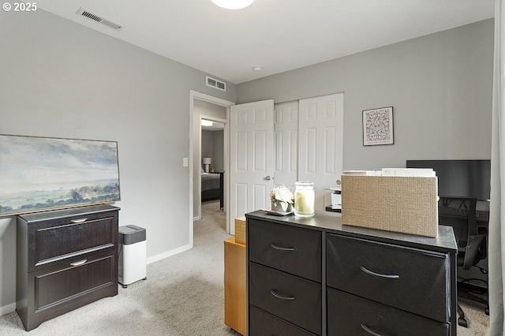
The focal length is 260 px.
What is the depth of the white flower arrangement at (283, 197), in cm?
148.9
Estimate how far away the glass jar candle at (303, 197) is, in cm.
145.5
